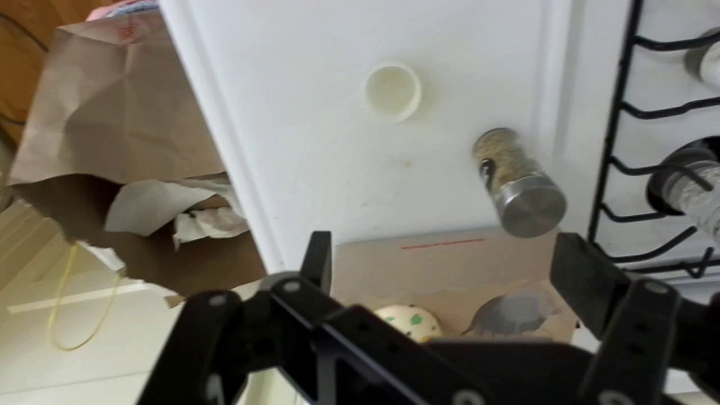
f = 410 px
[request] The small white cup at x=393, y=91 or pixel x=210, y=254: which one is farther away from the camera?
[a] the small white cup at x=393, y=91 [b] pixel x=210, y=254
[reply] b
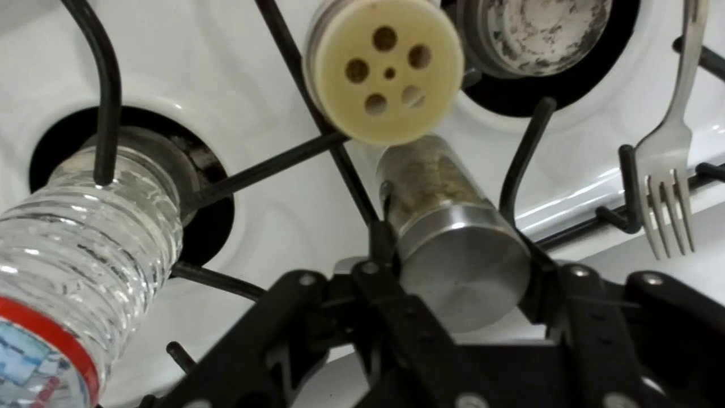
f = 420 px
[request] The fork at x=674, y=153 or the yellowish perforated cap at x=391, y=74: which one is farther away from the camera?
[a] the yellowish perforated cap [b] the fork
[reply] b
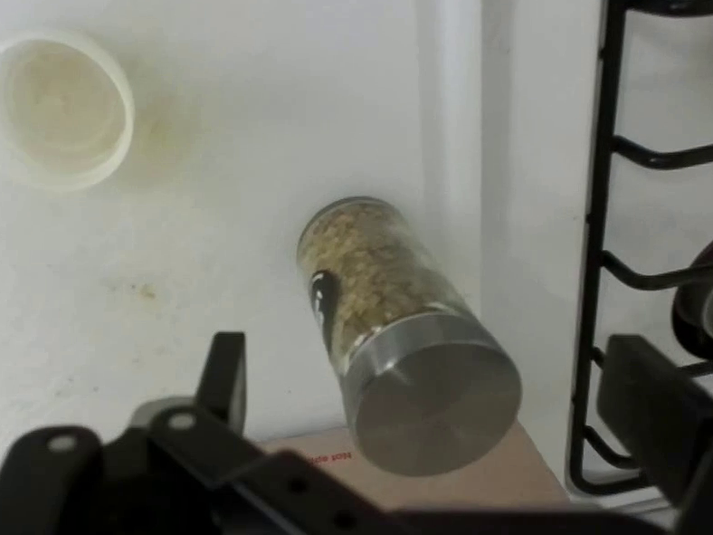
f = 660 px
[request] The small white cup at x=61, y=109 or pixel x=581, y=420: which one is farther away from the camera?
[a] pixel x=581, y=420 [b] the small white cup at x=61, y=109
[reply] a
